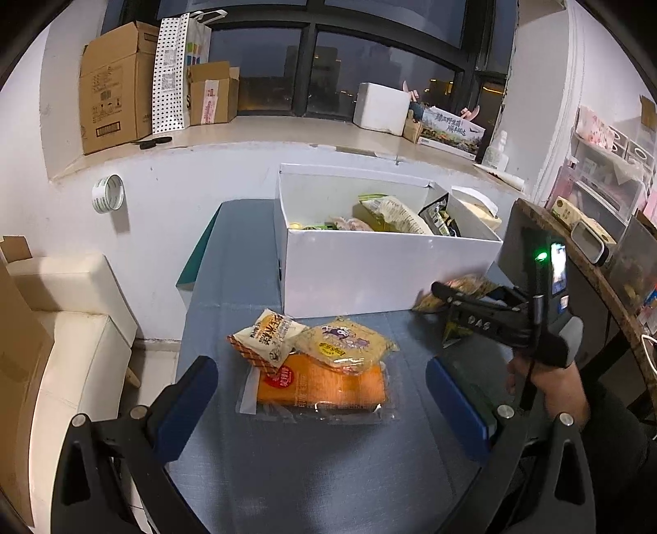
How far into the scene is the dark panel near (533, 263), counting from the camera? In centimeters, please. approx. 14.7 centimeters
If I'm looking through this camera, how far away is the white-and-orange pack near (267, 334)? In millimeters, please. approx. 240 millimeters
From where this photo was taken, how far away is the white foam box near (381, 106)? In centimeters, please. approx. 69.9 centimeters
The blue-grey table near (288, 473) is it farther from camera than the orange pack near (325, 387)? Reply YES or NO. NO
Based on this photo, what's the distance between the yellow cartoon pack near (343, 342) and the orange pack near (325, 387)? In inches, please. approx. 1.8 inches
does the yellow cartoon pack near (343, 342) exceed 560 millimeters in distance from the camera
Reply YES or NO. NO
